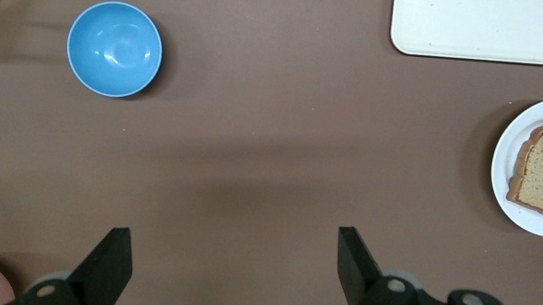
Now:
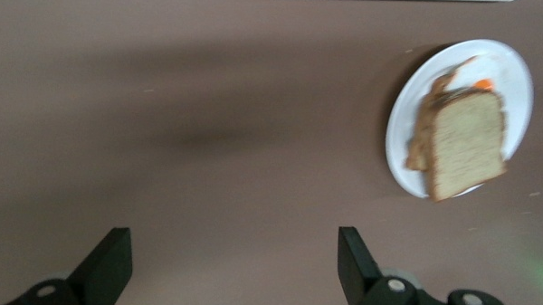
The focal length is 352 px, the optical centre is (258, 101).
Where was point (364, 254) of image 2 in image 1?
on the gripper
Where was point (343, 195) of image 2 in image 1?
[450, 217]
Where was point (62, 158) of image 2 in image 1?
[251, 148]
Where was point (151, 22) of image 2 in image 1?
[322, 64]
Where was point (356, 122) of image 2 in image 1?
[463, 155]
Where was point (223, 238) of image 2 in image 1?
hidden
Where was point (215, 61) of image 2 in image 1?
[360, 95]
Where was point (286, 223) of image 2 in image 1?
[399, 232]
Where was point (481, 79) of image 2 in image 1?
out of view
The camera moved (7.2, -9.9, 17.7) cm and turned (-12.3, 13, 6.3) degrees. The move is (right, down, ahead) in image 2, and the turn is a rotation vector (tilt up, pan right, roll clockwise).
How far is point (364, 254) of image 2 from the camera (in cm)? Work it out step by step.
In image 1: it moves with the camera, so can't triangulate
Depth ≈ 12.3 cm
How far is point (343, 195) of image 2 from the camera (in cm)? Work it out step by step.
In image 1: (450, 217)
Lens distortion: small
Corrected for the turn = (450, 217) rotated by (12.3, -13, -6.3) degrees = (357, 116)
Parallax in y = 116 - 195 = -79 px
Pixels from centre = 116 - 101 = 15 px
Depth = (focal length · move down - pixels from centre · move ahead) / parallax = (352 · (-9.9) - 15 · 17.7) / (-79) = (-3484.8 - 265.5) / (-79) = -3750.3 / (-79) = 47.5 cm
